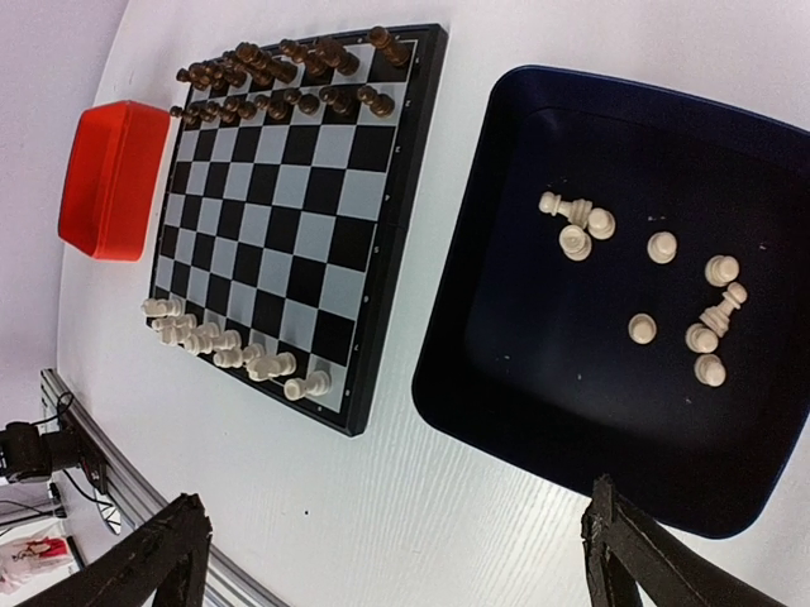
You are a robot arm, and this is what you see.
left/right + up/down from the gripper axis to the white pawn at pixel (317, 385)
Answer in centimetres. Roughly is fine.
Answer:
left 5 centimeters and down 8 centimeters
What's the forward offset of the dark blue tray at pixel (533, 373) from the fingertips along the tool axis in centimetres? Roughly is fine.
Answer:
13 centimeters
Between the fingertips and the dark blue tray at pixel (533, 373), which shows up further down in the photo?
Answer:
the fingertips
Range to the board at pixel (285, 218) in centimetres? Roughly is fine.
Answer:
31 centimeters
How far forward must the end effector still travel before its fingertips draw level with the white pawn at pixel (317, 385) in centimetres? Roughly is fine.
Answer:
17 centimeters
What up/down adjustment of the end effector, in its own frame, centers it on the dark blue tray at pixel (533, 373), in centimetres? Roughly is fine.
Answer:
down 5 centimeters
